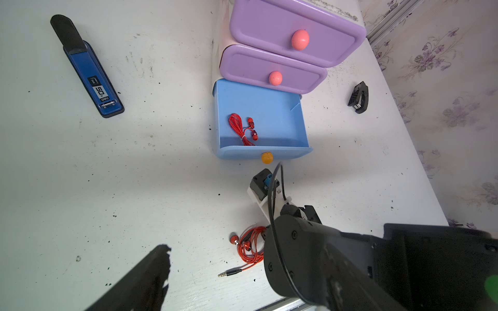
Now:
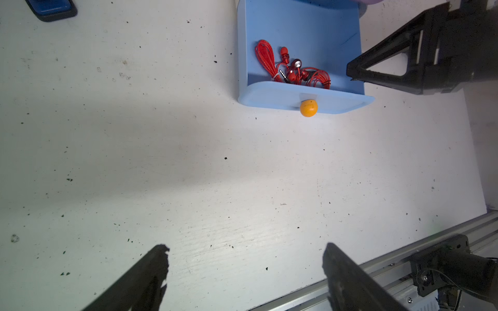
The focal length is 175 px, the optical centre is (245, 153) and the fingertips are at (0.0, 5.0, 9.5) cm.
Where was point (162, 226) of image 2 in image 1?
[174, 247]
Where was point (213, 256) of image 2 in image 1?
[212, 270]
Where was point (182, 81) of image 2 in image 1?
[188, 144]
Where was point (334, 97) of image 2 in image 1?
[284, 150]
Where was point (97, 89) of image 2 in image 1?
[134, 155]
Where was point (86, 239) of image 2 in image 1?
[123, 258]
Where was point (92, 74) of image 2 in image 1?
[131, 146]
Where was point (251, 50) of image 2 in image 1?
[225, 121]
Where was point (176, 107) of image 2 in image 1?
[184, 162]
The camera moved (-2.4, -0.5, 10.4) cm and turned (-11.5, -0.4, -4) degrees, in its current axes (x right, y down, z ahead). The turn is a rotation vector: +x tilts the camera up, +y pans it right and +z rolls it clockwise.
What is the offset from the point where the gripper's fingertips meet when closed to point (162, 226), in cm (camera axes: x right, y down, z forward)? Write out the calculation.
In image 1: (174, 247)
Lens distortion: small, but non-square pixels can throw off triangulation
Depth by eye ≈ 20.5 cm
Right of the camera ≈ -9.8 cm
Down from the camera ≈ 8.0 cm
From the fingertips = (right, down, depth) - fingertips = (-9.8, 8.0, 20.5) - (0.0, 5.0, 9.5) = (-9.8, 3.0, 11.0) cm
Between the fingers? no
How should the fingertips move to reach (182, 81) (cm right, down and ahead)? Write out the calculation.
In image 1: (188, 144)
Lens distortion: small, but non-square pixels can throw off triangulation
Depth by eye ≈ 22.8 cm
Right of the camera ≈ -8.2 cm
Down from the camera ≈ -8.8 cm
From the fingertips = (right, down, depth) - fingertips = (-8.2, -8.8, 22.8) - (0.0, 5.0, 9.5) = (-8.2, -13.8, 13.3) cm
Between the fingers? no
